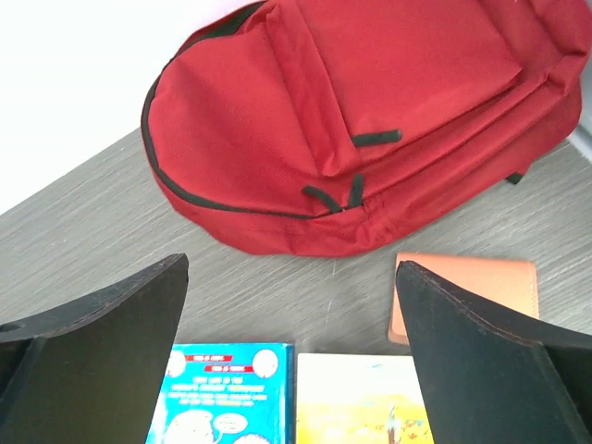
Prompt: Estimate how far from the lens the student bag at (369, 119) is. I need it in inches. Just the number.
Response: 12.9

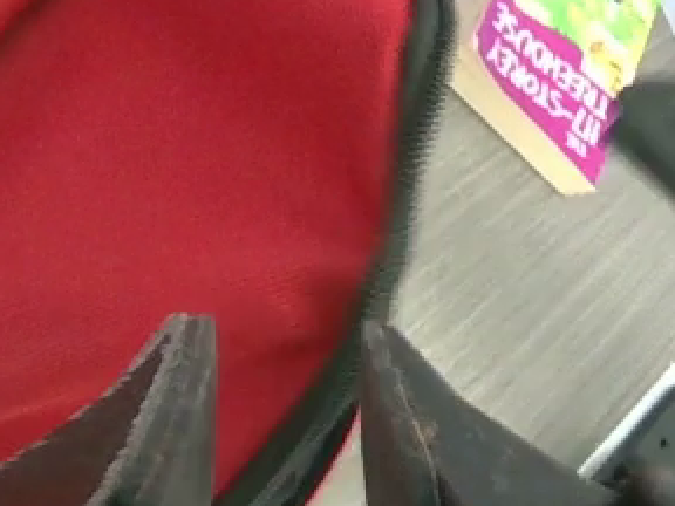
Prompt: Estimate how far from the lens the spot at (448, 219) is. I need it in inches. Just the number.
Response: 20.0

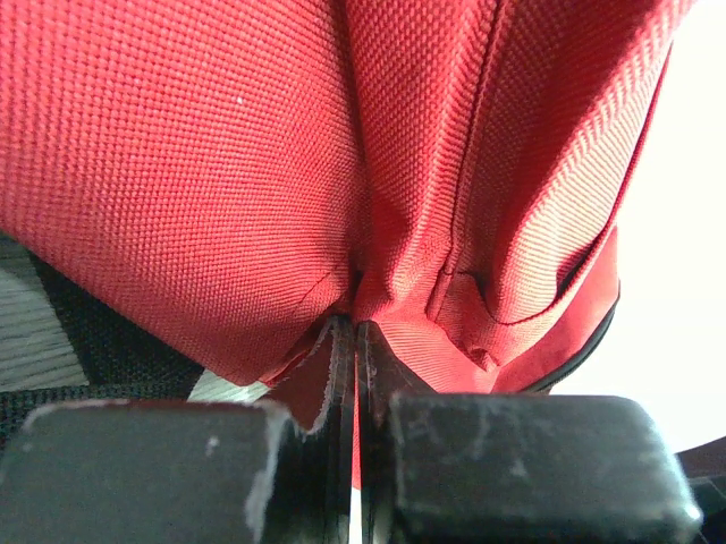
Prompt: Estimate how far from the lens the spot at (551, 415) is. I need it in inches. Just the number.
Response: 1.3

